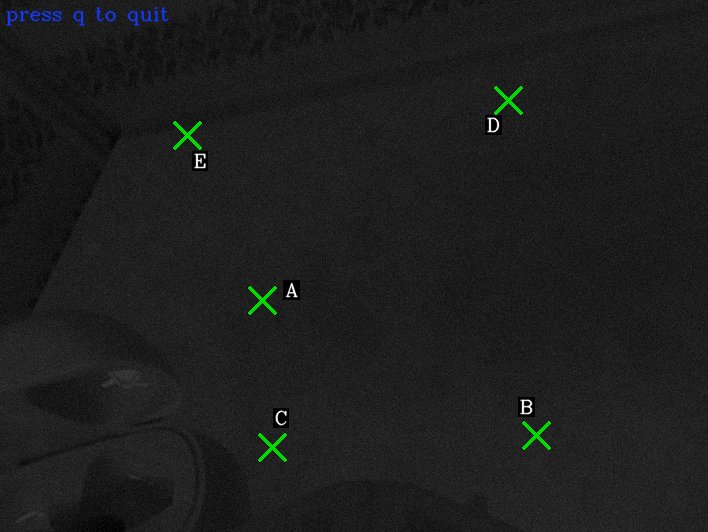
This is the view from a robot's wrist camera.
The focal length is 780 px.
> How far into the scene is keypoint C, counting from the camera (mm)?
555 millimeters
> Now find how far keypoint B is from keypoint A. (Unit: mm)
264 millimeters
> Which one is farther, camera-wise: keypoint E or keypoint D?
keypoint E
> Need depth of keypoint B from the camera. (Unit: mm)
459 millimeters
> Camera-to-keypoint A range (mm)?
638 millimeters
